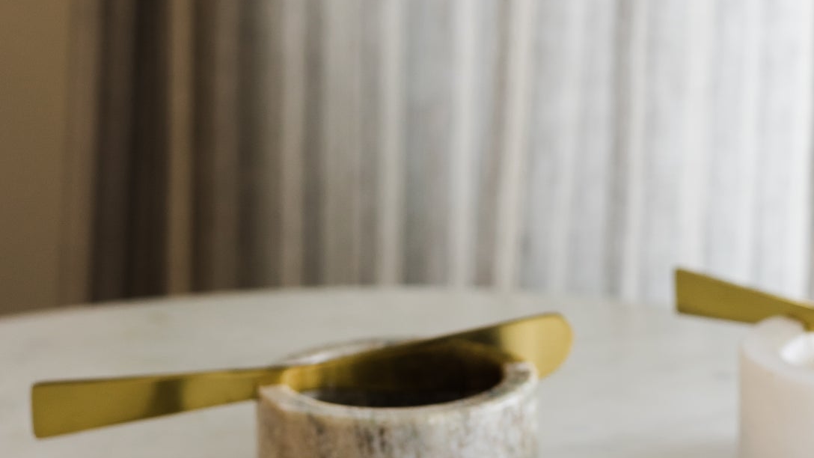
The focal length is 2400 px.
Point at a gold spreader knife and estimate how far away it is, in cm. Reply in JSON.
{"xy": [323, 376], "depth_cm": 67.9}
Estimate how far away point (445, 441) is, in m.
0.623
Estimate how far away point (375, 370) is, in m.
0.687
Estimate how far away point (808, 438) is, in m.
0.649
